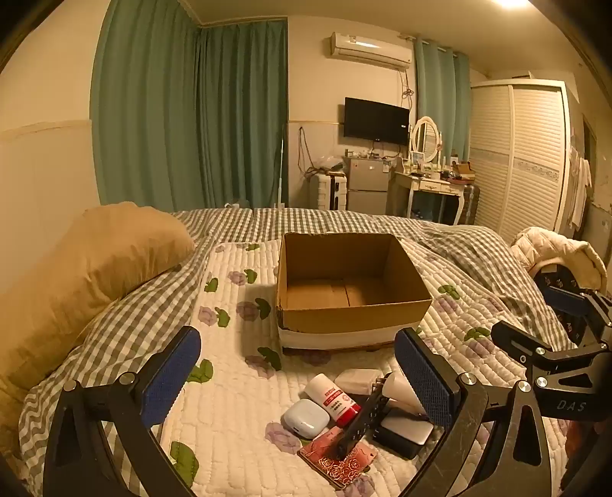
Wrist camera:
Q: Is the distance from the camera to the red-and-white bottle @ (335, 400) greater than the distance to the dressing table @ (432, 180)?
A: no
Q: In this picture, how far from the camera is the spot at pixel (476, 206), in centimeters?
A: 204.7 centimeters
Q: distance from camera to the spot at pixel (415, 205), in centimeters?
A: 229.0 centimeters
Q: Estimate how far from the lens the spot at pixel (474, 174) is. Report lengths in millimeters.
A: 1925 millimeters
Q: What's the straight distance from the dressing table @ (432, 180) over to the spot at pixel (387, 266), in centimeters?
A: 200.1 centimeters
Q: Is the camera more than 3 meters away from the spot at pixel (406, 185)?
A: no
